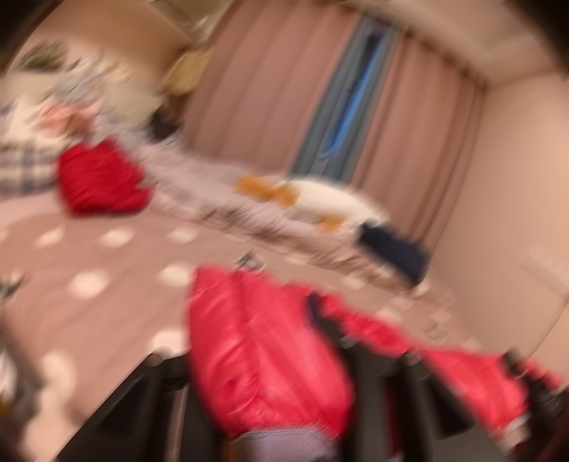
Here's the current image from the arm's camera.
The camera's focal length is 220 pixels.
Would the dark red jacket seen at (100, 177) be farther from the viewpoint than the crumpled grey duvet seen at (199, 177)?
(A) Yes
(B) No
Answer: B
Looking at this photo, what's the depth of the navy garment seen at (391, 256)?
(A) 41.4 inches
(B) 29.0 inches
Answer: B
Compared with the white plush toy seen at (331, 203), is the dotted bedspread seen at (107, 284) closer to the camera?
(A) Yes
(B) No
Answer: A
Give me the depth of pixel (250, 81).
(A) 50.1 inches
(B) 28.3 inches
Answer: A
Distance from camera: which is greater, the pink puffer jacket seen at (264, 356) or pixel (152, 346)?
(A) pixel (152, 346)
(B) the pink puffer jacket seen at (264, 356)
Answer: A
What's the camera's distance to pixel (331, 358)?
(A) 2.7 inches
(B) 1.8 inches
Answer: A
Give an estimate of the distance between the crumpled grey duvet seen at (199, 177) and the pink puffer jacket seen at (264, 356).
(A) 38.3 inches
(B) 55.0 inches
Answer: A
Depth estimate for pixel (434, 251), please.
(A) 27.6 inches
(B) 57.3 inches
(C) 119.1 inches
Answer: B
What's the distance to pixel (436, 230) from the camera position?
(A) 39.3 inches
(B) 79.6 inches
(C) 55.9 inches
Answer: C
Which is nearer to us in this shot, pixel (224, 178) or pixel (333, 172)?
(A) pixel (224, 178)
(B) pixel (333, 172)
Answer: A
